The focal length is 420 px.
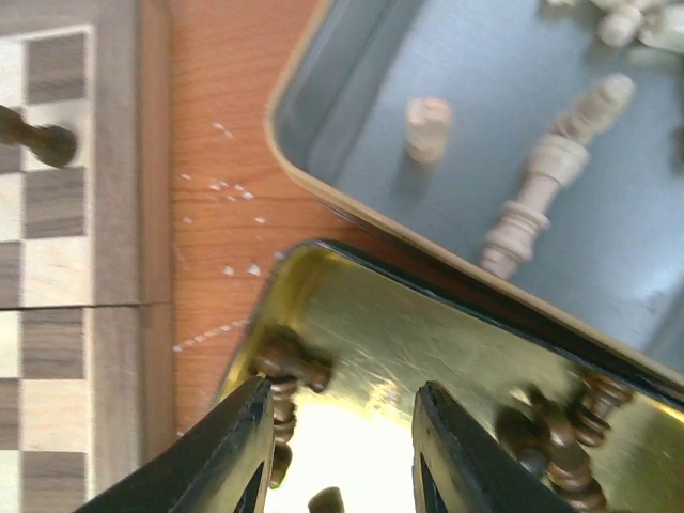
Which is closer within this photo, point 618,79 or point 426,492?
point 426,492

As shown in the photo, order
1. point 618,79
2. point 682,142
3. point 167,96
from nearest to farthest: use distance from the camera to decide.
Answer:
point 618,79 → point 682,142 → point 167,96

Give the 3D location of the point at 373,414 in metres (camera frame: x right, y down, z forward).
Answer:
(0.013, 0.066, 0.172)

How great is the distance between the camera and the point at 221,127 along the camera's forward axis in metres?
0.19

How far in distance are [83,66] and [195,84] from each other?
4.6cm

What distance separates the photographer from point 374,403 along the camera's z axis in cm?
17.2

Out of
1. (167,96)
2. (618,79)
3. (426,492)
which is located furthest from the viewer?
(167,96)

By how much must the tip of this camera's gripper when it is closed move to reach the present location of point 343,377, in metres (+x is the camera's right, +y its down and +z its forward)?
(-0.001, 0.019, 0.079)

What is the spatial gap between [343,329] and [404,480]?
65 mm

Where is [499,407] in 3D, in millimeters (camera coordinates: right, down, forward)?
(62, 60, 164)

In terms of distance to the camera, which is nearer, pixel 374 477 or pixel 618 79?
pixel 618 79

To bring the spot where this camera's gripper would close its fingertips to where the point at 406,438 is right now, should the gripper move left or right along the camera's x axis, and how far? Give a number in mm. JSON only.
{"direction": "right", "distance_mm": 25}

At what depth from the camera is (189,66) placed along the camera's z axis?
0.649 feet

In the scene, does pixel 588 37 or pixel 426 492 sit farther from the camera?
pixel 588 37

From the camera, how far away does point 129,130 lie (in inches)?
6.80

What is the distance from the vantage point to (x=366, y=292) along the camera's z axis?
175mm

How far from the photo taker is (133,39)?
0.577 ft

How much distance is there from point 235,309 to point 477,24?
161 mm

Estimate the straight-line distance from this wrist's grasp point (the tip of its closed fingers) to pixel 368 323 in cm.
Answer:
7.9

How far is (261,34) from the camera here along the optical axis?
0.19 metres

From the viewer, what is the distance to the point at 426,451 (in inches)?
3.29

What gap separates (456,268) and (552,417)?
0.07 metres

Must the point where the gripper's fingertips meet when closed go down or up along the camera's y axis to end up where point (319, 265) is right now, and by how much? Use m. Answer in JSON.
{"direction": "up", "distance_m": 0.028}

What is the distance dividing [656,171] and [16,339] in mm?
269

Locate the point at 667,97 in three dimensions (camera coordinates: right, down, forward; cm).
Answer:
(12.6, -6.1, 16.0)

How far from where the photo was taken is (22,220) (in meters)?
0.18
